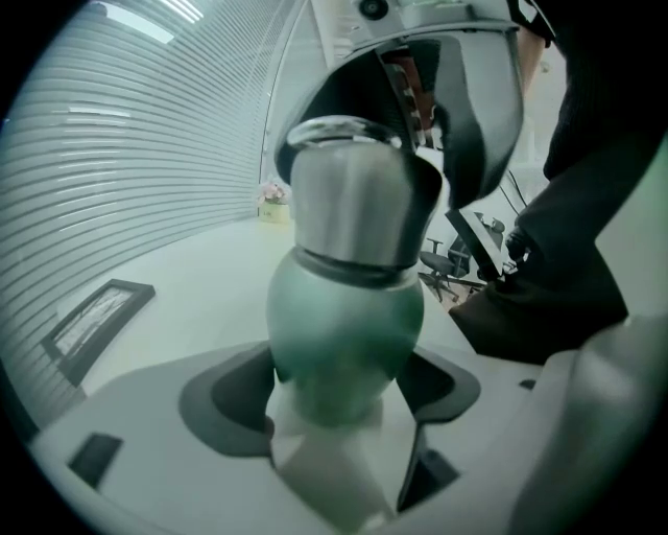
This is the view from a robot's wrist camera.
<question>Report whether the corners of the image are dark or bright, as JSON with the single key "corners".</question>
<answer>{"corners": "dark"}</answer>
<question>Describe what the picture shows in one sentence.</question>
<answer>A fisheye view shows a green container with a silvery top between dark gripper fingers, above a white surface beside window blinds, with a small flower pot and an office chair in the background.</answer>
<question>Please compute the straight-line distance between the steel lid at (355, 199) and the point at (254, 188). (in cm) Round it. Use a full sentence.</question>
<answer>The straight-line distance between the steel lid at (355, 199) and the point at (254, 188) is 77 cm.</answer>
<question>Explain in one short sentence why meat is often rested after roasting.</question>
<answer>Resting lets the juices redistribute so the meat stays moist when it is cut.</answer>
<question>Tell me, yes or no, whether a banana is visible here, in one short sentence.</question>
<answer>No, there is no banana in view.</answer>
